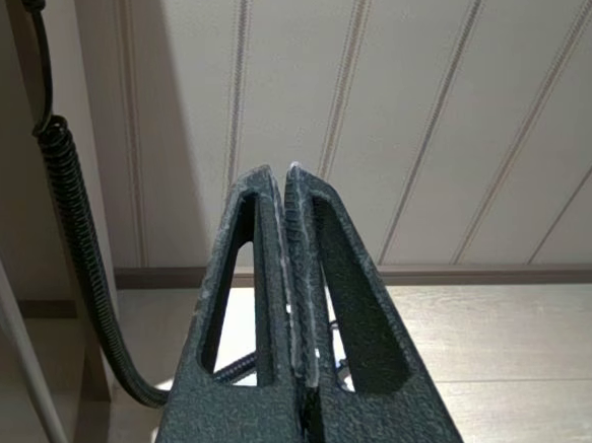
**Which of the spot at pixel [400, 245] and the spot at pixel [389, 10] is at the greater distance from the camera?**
the spot at pixel [400, 245]

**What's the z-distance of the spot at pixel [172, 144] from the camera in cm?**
about 89.1 cm

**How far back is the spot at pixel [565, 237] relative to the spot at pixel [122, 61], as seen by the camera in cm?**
about 39.1 cm

